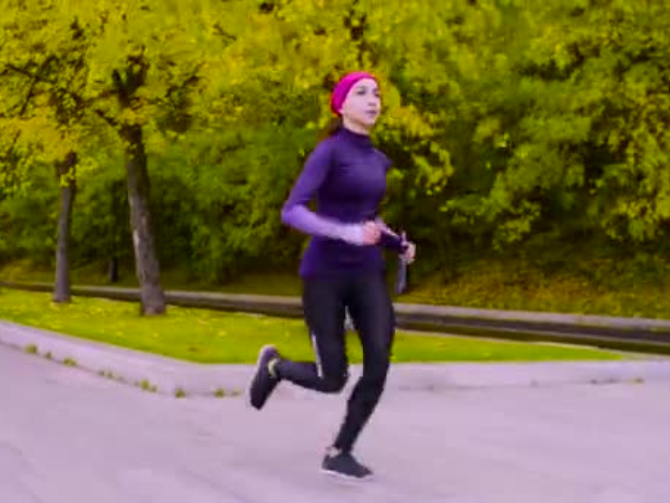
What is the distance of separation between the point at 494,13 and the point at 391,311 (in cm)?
1118

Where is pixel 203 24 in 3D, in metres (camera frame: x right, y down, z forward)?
(-1.99, -3.43, 17.80)

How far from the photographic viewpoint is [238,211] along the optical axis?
4217 centimetres

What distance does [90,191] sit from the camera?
4526 cm

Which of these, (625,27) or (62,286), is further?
(62,286)

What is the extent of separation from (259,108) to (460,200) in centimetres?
1150

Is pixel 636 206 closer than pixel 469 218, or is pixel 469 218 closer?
pixel 636 206

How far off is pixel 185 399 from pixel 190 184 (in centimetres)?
2928

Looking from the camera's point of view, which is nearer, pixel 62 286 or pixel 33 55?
pixel 33 55

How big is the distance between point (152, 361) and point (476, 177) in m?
23.2

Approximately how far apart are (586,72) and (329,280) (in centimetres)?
2076

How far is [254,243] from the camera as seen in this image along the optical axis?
1583 inches

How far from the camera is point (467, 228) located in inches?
1458

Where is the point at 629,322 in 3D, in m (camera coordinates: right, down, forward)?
(6.48, 1.57, 26.05)

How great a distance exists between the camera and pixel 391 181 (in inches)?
1254

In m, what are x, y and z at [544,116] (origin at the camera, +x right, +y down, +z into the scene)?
(5.12, -3.29, 28.88)

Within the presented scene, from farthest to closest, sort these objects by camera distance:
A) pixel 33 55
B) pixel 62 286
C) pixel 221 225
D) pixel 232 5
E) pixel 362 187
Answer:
1. pixel 221 225
2. pixel 62 286
3. pixel 33 55
4. pixel 232 5
5. pixel 362 187

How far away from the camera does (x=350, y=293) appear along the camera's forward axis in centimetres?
652

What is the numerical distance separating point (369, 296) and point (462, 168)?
92.0 feet

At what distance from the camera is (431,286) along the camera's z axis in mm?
37993

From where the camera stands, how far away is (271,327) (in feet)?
65.3

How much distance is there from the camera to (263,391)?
7080mm

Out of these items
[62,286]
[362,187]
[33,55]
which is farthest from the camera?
[62,286]
